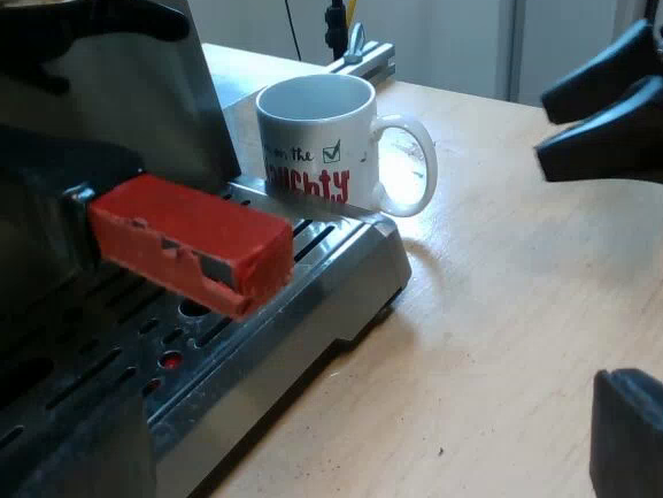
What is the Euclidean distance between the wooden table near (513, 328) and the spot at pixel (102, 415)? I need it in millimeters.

331 millimeters

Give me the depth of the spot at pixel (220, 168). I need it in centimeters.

45.1 centimeters

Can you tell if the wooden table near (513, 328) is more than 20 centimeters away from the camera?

yes

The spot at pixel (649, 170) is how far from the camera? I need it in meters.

0.358 meters

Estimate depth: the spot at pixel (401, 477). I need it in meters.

0.325 meters

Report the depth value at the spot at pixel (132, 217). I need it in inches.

6.3 inches

